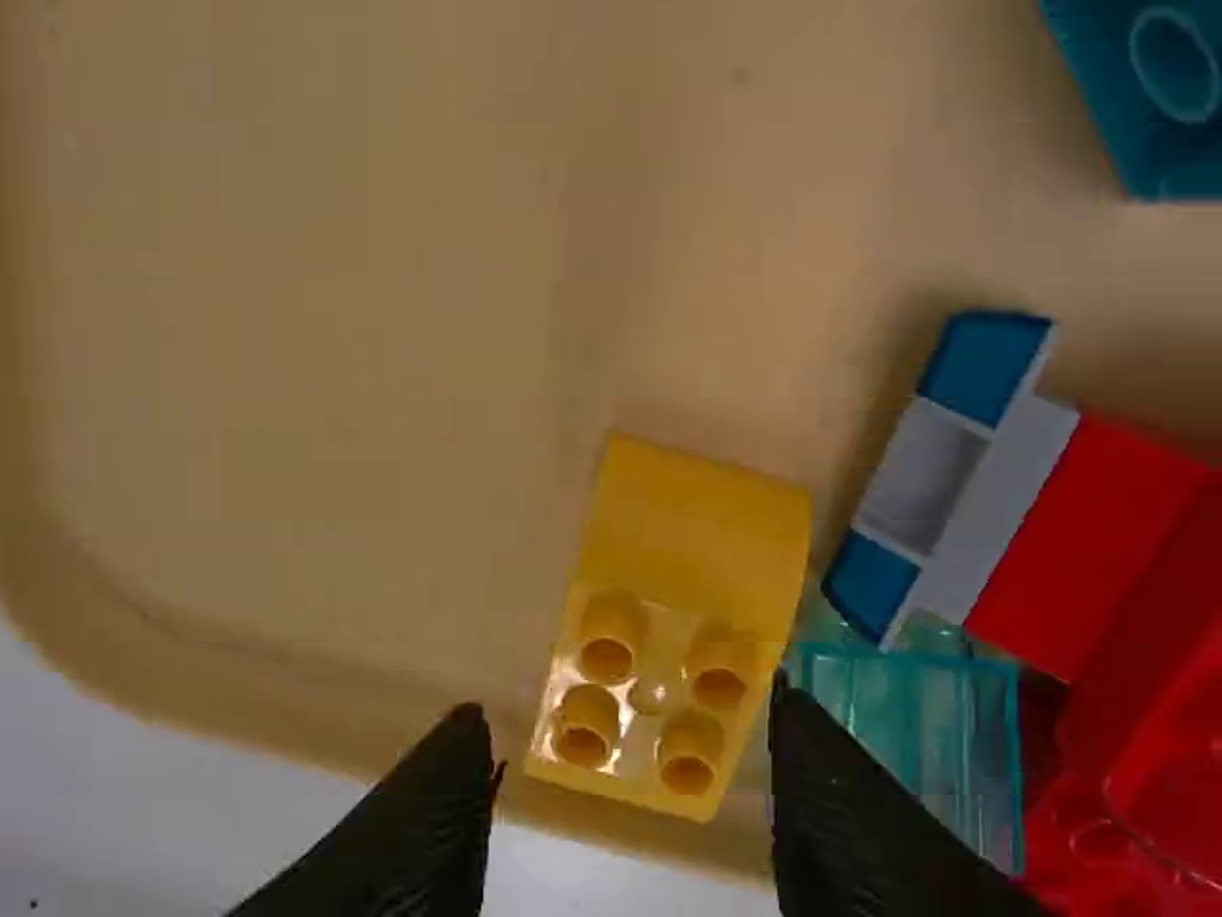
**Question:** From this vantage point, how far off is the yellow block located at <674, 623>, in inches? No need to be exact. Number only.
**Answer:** 4

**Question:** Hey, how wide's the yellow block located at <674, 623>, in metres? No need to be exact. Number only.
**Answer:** 0.03

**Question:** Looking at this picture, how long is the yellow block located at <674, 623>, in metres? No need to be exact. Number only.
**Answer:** 0.06

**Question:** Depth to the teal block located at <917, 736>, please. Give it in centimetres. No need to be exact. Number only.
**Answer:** 11

